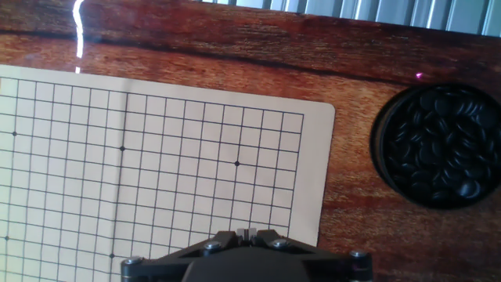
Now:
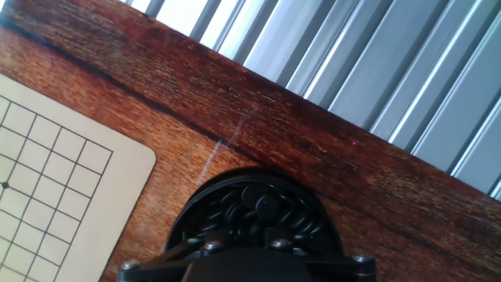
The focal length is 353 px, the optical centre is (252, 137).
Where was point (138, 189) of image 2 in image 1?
[329, 136]
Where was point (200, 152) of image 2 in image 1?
[364, 93]
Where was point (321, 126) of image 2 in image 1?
[447, 43]
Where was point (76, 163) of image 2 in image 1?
[281, 131]
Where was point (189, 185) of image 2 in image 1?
[364, 120]
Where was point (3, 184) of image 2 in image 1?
[235, 163]
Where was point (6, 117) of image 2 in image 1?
[224, 116]
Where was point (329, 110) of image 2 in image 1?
[448, 30]
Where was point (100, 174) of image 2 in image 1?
[299, 133]
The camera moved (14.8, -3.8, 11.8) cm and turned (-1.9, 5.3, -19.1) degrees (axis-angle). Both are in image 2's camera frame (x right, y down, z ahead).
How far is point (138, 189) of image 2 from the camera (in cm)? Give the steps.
Same point in image 1: (329, 136)
Lens distortion: small
Without the rotation = (329, 136) rotated by (1.9, -5.3, 19.1) degrees = (294, 144)
Disparity in x = 294 - 138 = 156 px
Pixels from centre = 294 - 252 = 42 px
Depth = (focal length * move right - pixels from centre * move ahead) / disparity = (353 * 14.8 - 42 * 11.8) / 156 = (5224.4 - 495.6) / 156 = 4728.8 / 156 = 30.3 cm
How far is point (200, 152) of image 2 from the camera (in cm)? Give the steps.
Same point in image 1: (364, 93)
Lens distortion: small
Without the rotation = (364, 93) rotated by (1.9, -5.3, 19.1) degrees = (340, 116)
Disparity in x = 340 - 200 = 140 px
Pixels from centre = 340 - 252 = 88 px
Depth = (focal length * move right - pixels from centre * move ahead) / disparity = (353 * 14.8 - 88 * 11.8) / 140 = (5224.4 - 1038.4) / 140 = 4186 / 140 = 29.9 cm
